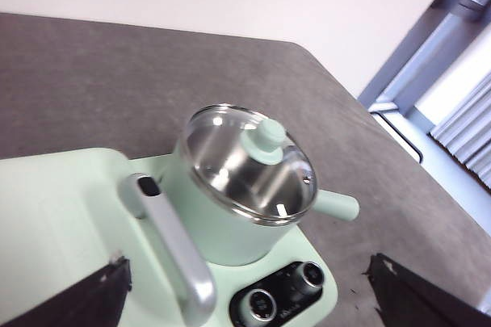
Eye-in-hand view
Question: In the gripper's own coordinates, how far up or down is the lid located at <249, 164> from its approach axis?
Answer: For the arm to point straight at the lid located at <249, 164>, its up/down shift in the gripper frame is 0.039 m down.

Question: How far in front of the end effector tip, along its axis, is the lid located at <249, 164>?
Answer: In the gripper's forward direction, the gap from the tips to the lid located at <249, 164> measures 0.229 m.

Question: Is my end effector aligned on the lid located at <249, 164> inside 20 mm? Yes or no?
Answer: No.

